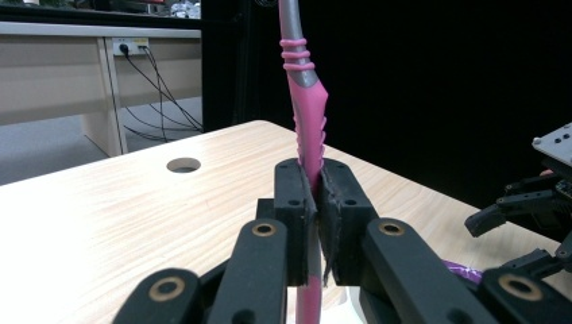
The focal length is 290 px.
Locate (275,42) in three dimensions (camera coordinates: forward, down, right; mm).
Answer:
(1128, -462, -40)

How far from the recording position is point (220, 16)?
3.967 feet

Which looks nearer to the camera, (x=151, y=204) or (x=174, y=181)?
(x=151, y=204)

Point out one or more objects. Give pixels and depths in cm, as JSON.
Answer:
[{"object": "pink handle", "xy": [308, 135], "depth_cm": 9.7}]

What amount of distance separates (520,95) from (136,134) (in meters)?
1.750

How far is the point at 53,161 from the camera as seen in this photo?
56.57 inches

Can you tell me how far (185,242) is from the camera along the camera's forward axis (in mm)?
307

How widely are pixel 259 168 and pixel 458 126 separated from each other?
544 mm

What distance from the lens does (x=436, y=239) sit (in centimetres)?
36.0

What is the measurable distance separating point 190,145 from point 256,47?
31.99 inches

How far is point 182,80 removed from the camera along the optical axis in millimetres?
1588

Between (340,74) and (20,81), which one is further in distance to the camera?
(20,81)

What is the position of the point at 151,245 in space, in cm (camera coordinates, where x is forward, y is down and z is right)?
(30.0, 8.5, -13.8)

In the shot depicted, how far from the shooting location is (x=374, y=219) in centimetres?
7.8

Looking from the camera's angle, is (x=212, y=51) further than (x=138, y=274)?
Yes

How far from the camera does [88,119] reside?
158.1 cm

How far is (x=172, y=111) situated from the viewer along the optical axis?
1736mm

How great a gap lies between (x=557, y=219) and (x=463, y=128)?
0.462 meters
